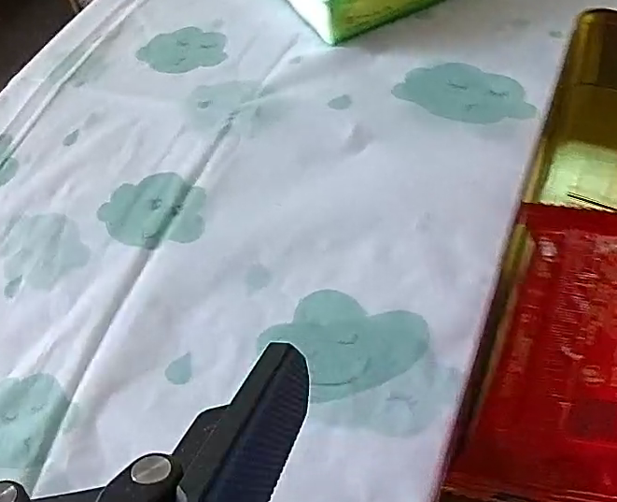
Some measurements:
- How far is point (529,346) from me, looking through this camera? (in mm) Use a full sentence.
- Point (529,346) sits 162 mm from the camera.
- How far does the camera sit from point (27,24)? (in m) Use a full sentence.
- Point (27,24) has a depth from the camera of 1.751 m.
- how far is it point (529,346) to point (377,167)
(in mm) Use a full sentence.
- In the real scene, point (529,346) and point (377,167) are separated by 122 mm, point to point.
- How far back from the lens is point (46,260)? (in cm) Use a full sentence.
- The distance from the camera to point (46,260) is 27.5 cm.
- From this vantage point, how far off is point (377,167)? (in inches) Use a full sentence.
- The camera is separated from point (377,167) by 10.1 in.
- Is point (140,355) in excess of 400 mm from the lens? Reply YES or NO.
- NO
